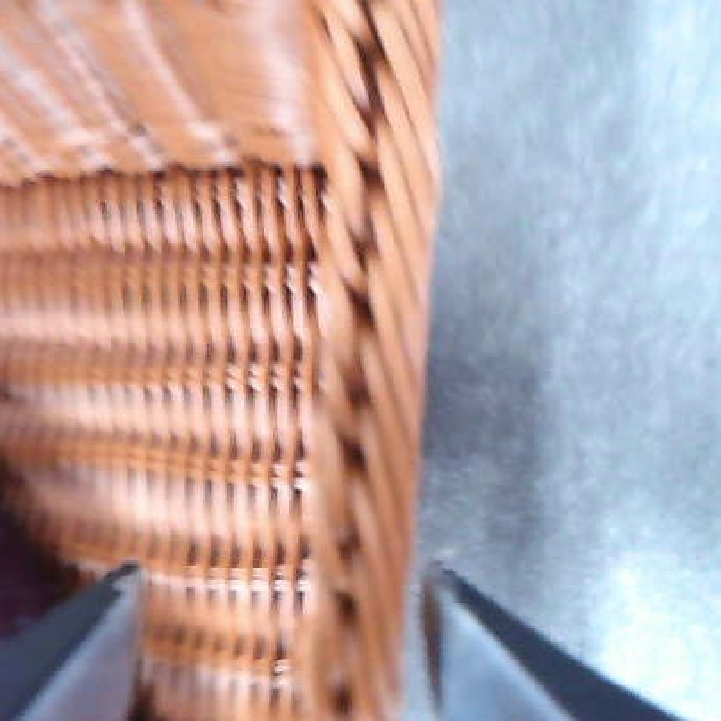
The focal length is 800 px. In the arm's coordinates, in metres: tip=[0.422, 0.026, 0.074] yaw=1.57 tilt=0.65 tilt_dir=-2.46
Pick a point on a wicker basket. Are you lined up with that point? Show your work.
Wicker basket: at (122, 232)
Where the gripper would land if it went straight down: (302, 619)
Error right in the picture ≈ -0.067 m
Error up in the picture ≈ 0.085 m
Picture right, in the arm's axes = (cos(yaw), sin(yaw)) = (cos(1.57), sin(1.57)) = (0.001, 1.000)
Picture up, in the arm's axes = (-sin(yaw), cos(yaw)) = (-1.000, 0.001)
Move = error right × picture right + error up × picture up = -0.067 × (0.001, 1.000) + 0.085 × (-1.000, 0.001) = (-0.085, -0.067) m
New position = tip + move = (0.422, 0.026) + (-0.085, -0.067) = (0.337, -0.041) m
Distance to move = √((-0.085)² + (-0.067)²) = 0.108 m
Lined up (within 0.02 m)? 0.108 ≥ 0.02, so no
